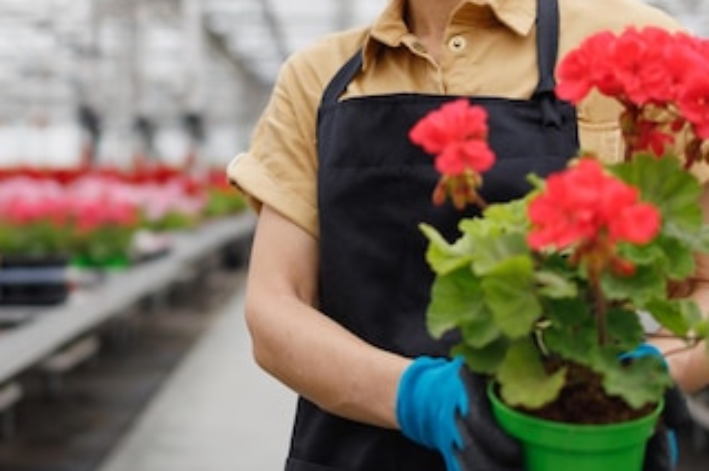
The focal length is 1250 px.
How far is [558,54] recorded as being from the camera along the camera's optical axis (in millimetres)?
1150

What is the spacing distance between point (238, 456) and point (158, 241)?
2.69 metres

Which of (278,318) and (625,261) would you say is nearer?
(625,261)

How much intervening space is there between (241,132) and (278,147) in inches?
1095

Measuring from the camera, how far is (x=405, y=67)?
123 centimetres

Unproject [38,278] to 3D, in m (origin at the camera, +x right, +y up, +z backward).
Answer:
(-1.24, -0.17, -4.86)

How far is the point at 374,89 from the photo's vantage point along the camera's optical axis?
1215 mm

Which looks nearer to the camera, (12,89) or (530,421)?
(530,421)

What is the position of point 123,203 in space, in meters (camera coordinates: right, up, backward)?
(-1.27, 0.18, -6.79)

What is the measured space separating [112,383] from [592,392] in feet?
19.3

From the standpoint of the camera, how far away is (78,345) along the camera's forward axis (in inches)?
223

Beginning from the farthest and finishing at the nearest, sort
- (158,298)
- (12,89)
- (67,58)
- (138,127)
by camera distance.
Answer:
(12,89), (67,58), (138,127), (158,298)

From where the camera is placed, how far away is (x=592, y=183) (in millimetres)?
833

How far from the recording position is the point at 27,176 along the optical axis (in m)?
8.51

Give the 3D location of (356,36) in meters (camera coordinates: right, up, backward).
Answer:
(0.00, 0.21, -1.30)

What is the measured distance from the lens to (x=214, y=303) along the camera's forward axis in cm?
1041

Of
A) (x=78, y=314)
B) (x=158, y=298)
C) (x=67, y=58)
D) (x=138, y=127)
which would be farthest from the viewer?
(x=67, y=58)

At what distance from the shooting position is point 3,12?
659 inches

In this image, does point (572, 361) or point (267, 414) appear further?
point (267, 414)

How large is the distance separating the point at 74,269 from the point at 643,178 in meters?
4.81

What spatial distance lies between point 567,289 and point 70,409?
5.24 meters

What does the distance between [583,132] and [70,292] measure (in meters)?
4.19

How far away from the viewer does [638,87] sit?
92 centimetres
